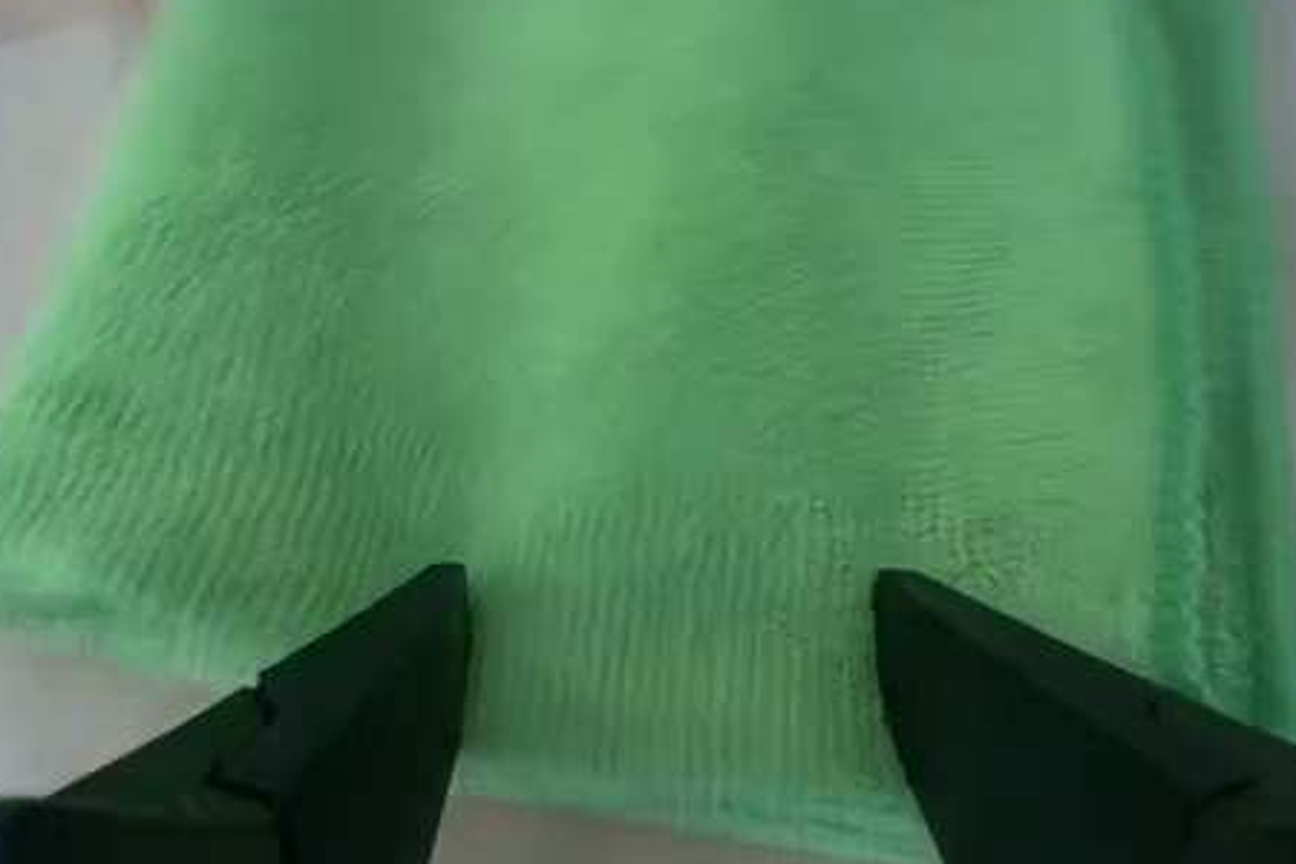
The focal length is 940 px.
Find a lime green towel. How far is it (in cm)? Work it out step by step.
Position in the image: (666, 269)
Opposite edges: (4, 391), (1277, 391)
Apparent size = 1277 - 4 = 1273 px
Physical size: about 16.1 cm
Depth = focal length * physical size / apparent size = 940 * 16.1 / 1273 = 11.9 cm
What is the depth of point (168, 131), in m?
0.12
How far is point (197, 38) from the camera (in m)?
0.13
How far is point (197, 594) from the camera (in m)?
0.11
